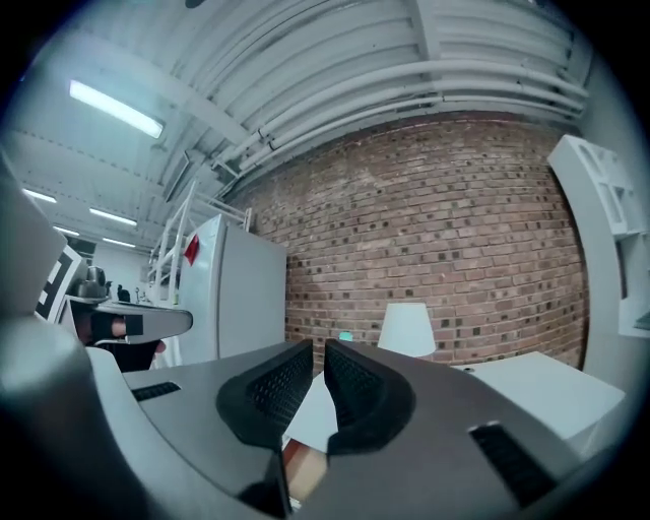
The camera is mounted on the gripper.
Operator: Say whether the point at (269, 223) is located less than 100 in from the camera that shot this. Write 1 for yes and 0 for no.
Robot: 1
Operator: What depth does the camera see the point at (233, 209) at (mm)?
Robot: 1206 mm
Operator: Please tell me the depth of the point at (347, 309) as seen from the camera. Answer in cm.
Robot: 87.9 cm
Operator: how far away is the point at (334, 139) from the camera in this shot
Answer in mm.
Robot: 1180 mm
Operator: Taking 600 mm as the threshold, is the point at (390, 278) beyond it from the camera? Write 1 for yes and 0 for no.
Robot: 1
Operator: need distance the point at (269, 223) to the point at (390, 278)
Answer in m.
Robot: 1.089 m
